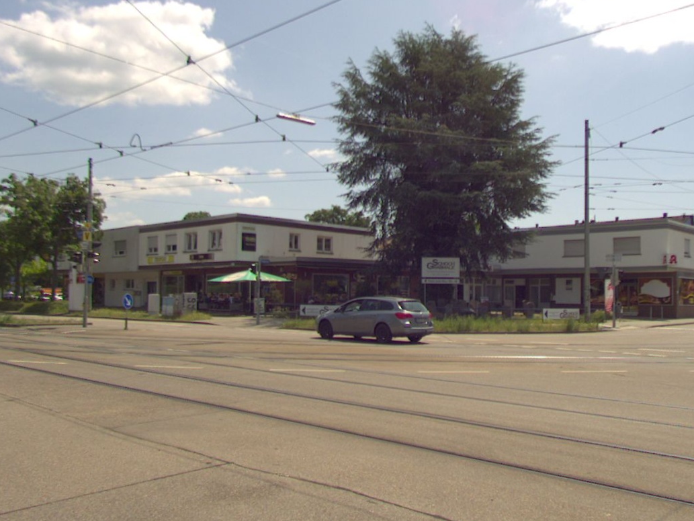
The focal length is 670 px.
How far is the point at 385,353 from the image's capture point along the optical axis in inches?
613

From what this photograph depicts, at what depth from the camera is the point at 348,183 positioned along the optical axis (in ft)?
150

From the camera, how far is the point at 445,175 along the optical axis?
39.9m

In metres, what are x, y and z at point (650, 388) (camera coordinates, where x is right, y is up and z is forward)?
(4.62, -1.88, 9.91)

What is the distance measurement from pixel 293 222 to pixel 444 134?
54.6 ft

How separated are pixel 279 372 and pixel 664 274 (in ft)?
147

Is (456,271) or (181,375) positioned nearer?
(181,375)

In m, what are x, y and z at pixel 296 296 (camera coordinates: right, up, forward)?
(-3.52, -2.52, 47.78)

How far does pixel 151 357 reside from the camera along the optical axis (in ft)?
46.5

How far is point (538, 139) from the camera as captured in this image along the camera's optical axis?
131 ft

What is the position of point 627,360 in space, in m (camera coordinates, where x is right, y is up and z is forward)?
(6.06, -2.09, 14.09)

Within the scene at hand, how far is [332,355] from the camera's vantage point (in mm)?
14769

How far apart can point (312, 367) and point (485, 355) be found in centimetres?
458

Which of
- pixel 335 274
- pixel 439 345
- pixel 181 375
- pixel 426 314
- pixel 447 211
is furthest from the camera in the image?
pixel 335 274

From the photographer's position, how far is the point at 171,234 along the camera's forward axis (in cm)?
5395

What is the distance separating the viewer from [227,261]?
51.7 meters

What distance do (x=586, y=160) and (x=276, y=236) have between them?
22.8 meters

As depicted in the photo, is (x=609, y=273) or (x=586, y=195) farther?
(x=609, y=273)

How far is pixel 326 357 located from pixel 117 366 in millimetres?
4255

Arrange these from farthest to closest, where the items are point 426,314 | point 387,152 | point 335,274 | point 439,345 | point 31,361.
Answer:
point 335,274
point 387,152
point 426,314
point 439,345
point 31,361

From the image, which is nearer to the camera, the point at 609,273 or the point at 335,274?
the point at 609,273

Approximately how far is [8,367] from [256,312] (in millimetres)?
27798

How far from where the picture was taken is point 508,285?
5893 centimetres
